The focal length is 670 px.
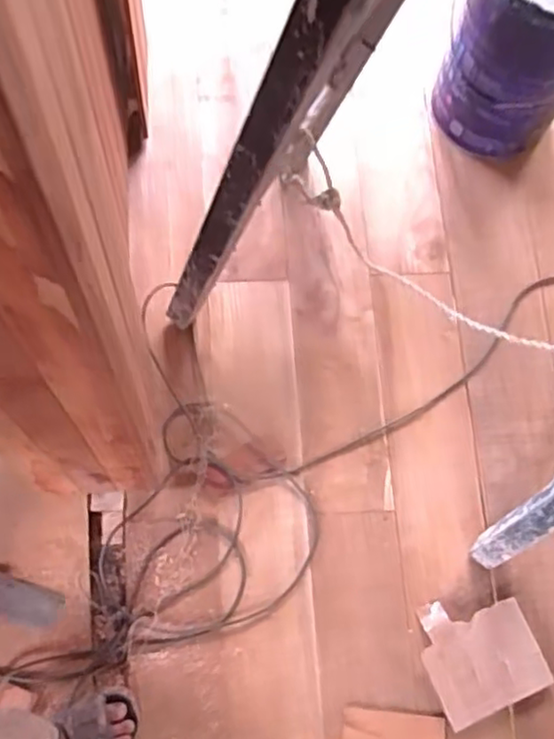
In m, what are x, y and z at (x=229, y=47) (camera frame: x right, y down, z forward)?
(-0.116, -0.730, 1.705)

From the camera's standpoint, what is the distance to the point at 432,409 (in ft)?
4.468

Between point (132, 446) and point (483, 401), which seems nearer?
point (132, 446)

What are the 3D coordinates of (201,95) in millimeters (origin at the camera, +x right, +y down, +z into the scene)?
(-177, -603, 1641)

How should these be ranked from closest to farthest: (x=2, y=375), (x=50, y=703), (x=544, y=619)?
(x=2, y=375)
(x=50, y=703)
(x=544, y=619)

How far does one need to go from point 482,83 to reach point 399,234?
1.043 feet

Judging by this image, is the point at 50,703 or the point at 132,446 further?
the point at 50,703

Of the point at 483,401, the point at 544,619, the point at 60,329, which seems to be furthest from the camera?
the point at 483,401

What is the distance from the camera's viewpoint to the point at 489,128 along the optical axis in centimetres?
153.4

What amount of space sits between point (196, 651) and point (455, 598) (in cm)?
49.0

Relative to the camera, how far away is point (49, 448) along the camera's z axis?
3.139 feet

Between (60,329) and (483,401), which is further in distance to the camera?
(483,401)

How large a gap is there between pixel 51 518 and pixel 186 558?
26.8cm

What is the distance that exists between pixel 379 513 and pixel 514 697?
0.401 metres

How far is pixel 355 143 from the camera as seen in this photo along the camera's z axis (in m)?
1.617

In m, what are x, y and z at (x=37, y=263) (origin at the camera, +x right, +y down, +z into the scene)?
(-0.179, -0.074, 0.513)

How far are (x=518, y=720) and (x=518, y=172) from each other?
1.139m

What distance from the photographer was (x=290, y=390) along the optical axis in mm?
1364

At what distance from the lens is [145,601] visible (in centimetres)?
119.0

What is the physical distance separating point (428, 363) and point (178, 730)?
0.845 metres

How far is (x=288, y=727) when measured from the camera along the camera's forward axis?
3.660ft

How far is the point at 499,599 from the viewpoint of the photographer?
4.058 feet

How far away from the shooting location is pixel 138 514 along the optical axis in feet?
4.122
